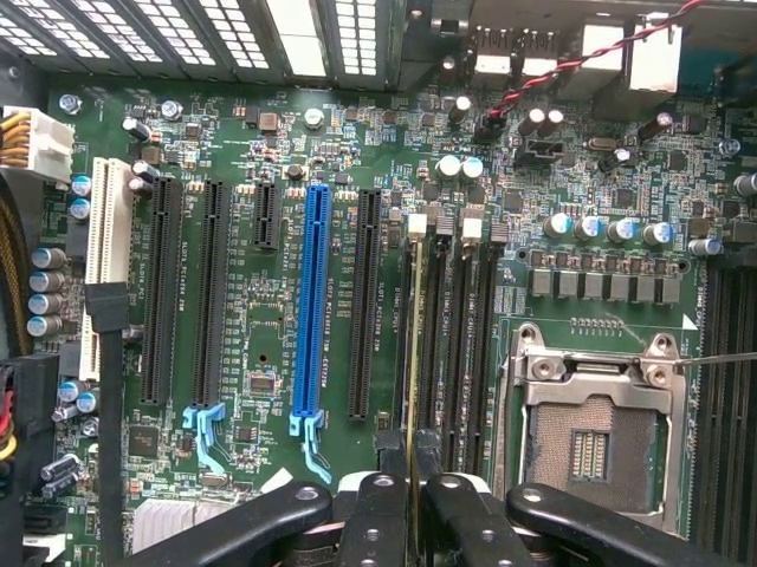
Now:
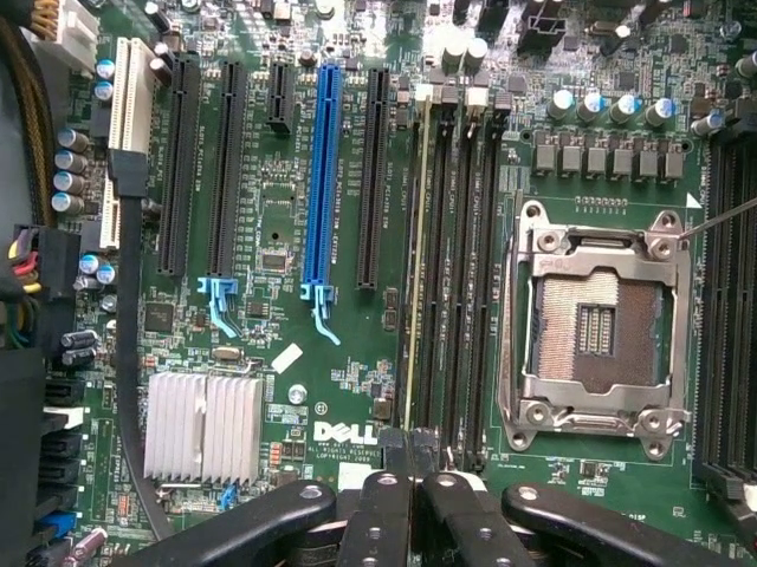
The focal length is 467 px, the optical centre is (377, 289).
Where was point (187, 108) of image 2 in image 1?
[169, 229]
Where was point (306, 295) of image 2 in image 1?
[296, 431]
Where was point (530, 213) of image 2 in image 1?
[526, 334]
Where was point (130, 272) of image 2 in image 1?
[112, 399]
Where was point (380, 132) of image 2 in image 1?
[371, 256]
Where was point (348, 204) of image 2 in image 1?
[338, 327]
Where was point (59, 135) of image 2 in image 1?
[34, 255]
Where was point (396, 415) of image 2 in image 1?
hidden
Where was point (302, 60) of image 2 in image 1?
[289, 175]
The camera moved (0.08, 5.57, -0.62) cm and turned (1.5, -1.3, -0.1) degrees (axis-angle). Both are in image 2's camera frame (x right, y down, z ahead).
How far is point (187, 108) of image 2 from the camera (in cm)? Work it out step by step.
Match in image 1: (169, 229)
Lens distortion: small
With the camera's turn undone = (169, 229) rotated by (-1.5, 1.3, 0.1) degrees = (182, 242)
Disparity in y = 242 - 108 = 134 px
Pixels from centre = 242 - 289 = -47 px
Depth = (focal length * move down - pixels from centre * move ahead) / disparity = (467 * 5.57 - (-47) * (-0.62)) / 134 = (2601.19 - 29.14) / 134 = 2572.05 / 134 = 19.2 cm
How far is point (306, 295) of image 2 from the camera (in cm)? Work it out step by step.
Match in image 1: (296, 431)
Lens distortion: small
With the camera's turn undone = (296, 431) rotated by (-1.5, 1.3, 0.1) degrees = (306, 444)
Disparity in y = 444 - 295 = 149 px
Pixels from centre = 444 - 289 = 155 px
Depth = (focal length * move down - pixels from centre * move ahead) / disparity = (467 * 5.57 - 155 * (-0.62)) / 149 = (2601.19 - (-96.1)) / 149 = 2697.29 / 149 = 18.1 cm
